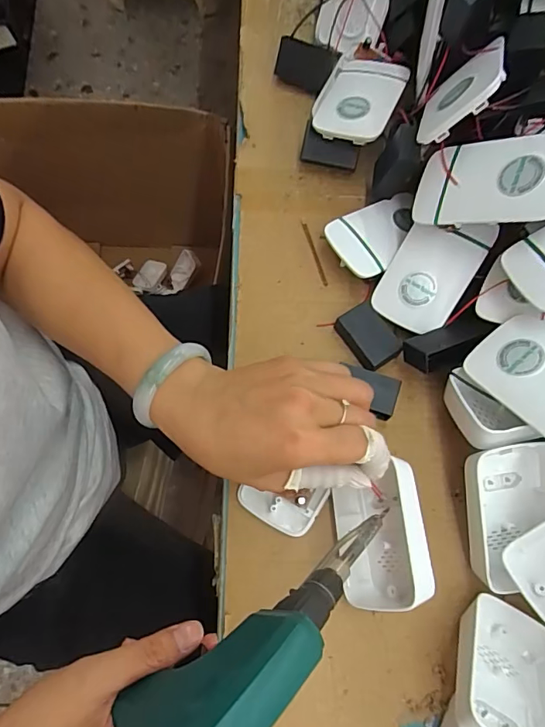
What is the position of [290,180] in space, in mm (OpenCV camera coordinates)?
(15, -156, 438)

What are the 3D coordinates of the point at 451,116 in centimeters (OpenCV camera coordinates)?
(11.5, -15.6, 33.2)

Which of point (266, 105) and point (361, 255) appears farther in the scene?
point (266, 105)

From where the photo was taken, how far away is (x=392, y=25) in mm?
465

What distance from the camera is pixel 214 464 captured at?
28.1 centimetres

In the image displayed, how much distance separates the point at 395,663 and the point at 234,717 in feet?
0.542

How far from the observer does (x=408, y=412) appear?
1.192 feet

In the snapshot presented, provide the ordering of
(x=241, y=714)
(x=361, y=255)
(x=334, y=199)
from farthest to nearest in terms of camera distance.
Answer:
1. (x=334, y=199)
2. (x=361, y=255)
3. (x=241, y=714)

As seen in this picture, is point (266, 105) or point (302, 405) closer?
point (302, 405)

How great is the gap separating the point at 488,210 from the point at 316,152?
0.165 metres

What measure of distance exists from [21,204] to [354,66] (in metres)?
0.310

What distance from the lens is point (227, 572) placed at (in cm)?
32.3

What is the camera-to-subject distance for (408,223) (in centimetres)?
40.0

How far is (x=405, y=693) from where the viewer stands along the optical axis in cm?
29.2

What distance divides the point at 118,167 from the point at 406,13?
772mm

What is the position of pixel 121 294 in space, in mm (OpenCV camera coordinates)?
(-105, -46, 337)

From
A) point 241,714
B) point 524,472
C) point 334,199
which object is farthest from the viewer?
point 334,199

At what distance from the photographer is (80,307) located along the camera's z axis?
32.8cm

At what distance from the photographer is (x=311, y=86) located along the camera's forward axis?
46.9 cm

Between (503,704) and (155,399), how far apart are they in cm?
27.7

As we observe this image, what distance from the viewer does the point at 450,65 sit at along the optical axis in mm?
392

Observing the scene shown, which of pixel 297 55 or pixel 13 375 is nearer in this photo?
pixel 13 375

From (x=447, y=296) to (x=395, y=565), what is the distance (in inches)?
7.80
